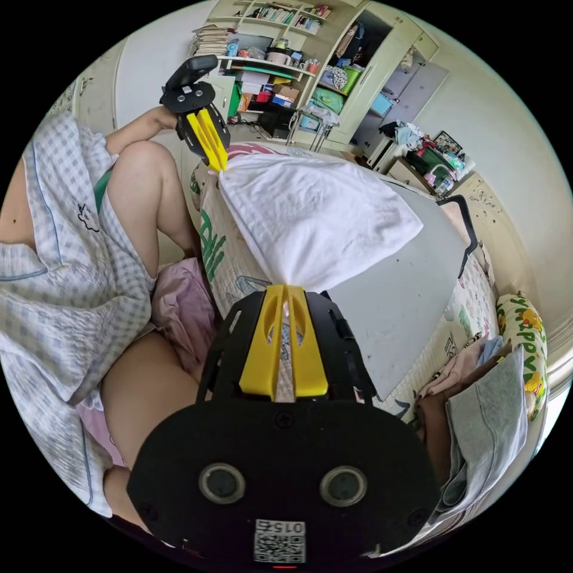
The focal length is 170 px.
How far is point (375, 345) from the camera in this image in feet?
0.663

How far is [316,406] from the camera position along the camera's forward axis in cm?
4.9

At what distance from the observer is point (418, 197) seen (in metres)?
0.717

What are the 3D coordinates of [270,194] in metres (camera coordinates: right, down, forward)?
(-0.028, -0.155, 0.243)

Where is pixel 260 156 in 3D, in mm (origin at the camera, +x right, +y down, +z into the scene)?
(-58, -283, 283)

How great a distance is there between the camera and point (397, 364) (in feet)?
0.666

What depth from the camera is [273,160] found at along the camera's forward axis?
288 mm

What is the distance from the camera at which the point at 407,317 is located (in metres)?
0.241

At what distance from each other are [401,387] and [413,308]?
139 mm

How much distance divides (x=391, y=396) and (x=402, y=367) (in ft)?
0.152

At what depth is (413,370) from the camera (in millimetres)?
219

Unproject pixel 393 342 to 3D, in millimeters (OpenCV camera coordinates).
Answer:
(153, 73, 212)

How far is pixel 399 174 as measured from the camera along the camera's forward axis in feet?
4.521

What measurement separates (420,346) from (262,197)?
0.365 meters

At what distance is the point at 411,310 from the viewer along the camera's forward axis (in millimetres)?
250
